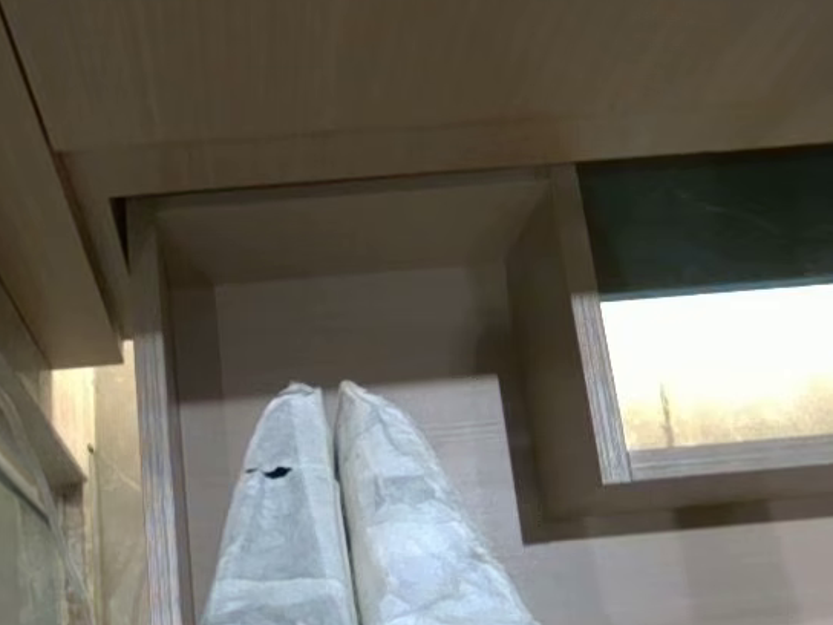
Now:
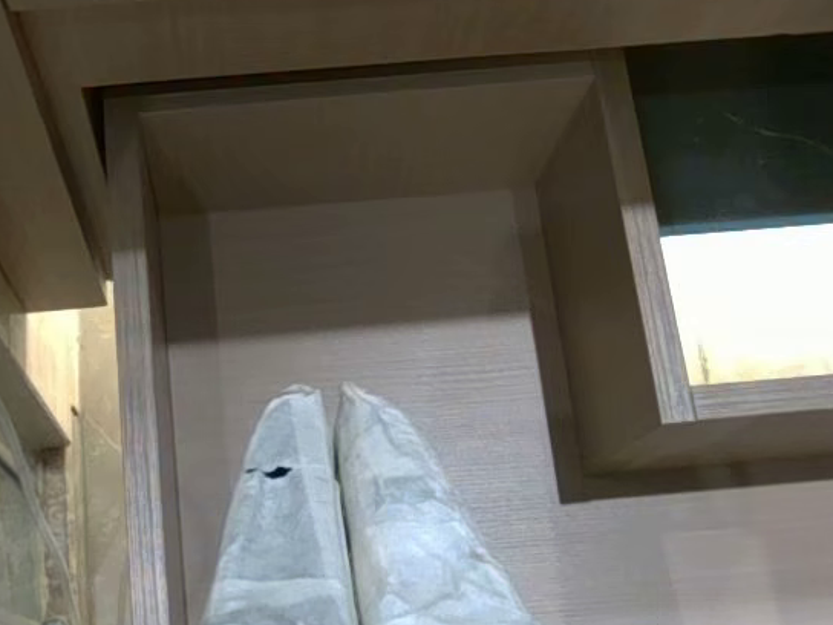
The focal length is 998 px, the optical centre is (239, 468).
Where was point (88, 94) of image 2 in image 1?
[113, 202]
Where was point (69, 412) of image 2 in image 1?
[86, 451]
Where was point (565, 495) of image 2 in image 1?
[527, 537]
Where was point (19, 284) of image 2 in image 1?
[46, 347]
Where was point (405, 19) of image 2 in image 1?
[382, 147]
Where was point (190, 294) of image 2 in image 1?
[199, 357]
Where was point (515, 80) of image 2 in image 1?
[480, 184]
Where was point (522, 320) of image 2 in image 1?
[490, 381]
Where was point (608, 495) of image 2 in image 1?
[565, 537]
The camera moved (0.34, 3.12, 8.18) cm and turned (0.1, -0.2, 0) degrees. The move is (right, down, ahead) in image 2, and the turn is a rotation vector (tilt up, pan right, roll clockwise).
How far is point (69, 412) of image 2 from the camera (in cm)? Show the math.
Match in image 1: (86, 451)
Lens distortion: small
Corrected for the turn = (86, 451) rotated by (-0.1, 0.2, 0) degrees = (90, 453)
Parallax in y = 453 - 412 = 41 px
Pixels from centre = 453 - 468 = -15 px
Depth = (focal length × move down - pixels from centre × move ahead) / parallax = (998 × 3.12 - (-15) × 8.18) / 41 = (3113.76 - (-122.7)) / 41 = 3236.46 / 41 = 78.9 cm
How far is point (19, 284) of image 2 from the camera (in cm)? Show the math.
Match in image 1: (46, 347)
Lens distortion: small
Corrected for the turn = (46, 347) rotated by (-0.1, 0.2, 0) degrees = (50, 349)
Parallax in y = 349 - 284 = 65 px
Pixels from centre = 349 - 468 = -119 px
Depth = (focal length × move down - pixels from centre × move ahead) / parallax = (998 × 3.12 - (-119) × 8.18) / 65 = (3113.76 - (-973.42)) / 65 = 4087.18 / 65 = 62.9 cm
